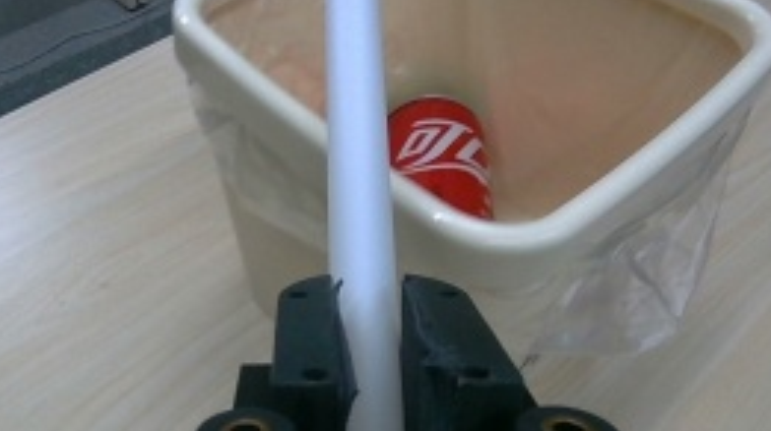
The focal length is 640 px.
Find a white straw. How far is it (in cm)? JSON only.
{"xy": [364, 184], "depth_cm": 11.4}
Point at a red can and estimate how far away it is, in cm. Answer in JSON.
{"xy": [447, 157], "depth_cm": 29.2}
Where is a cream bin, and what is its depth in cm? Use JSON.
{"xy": [642, 175], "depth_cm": 16.7}
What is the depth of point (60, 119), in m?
0.419
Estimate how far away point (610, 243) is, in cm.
18.7
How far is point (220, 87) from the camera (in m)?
0.200
